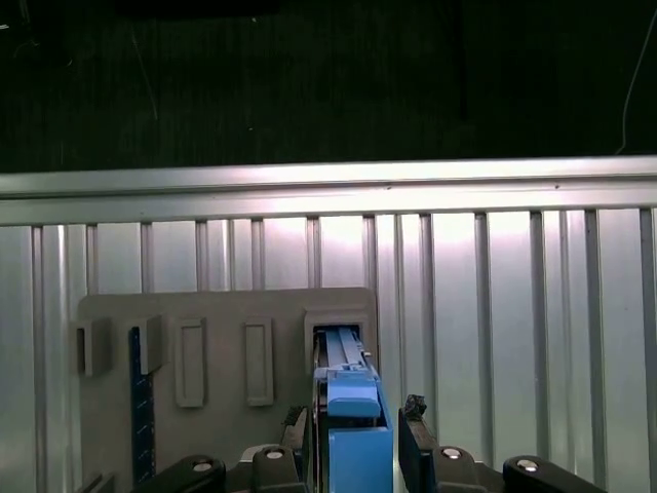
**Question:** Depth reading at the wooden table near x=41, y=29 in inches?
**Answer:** No wooden table in this image

**Question:** Pick the farther one: pixel x=258, y=91 or the grey holder plate near x=221, y=309.
**Answer:** Pixel x=258, y=91

